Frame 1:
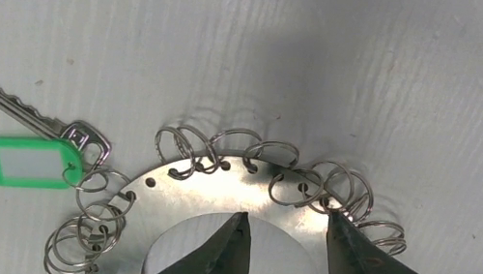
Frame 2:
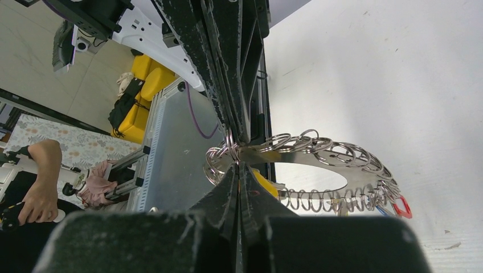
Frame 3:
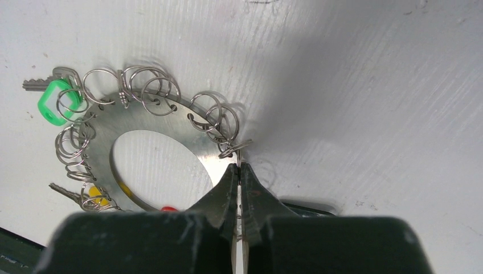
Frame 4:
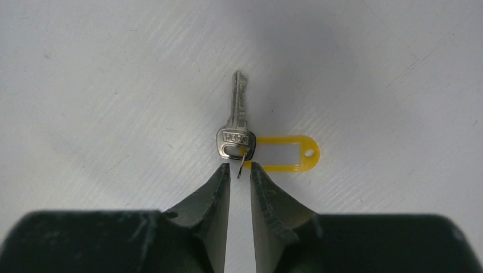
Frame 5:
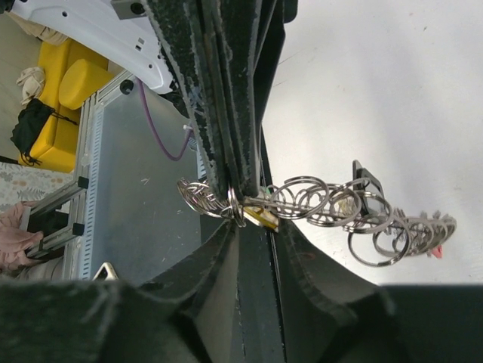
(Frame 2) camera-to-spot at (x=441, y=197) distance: 12 inches
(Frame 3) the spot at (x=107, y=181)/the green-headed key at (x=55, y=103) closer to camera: the green-headed key at (x=55, y=103)
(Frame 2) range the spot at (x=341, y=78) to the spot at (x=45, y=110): 107 inches
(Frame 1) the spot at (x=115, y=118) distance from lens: 7 inches
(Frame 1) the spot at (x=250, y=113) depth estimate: 7 inches
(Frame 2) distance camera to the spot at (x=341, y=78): 19 inches
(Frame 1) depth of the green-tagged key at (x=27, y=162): 8 inches
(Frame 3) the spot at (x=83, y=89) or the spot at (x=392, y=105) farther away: the spot at (x=83, y=89)
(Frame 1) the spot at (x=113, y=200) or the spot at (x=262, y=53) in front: the spot at (x=262, y=53)
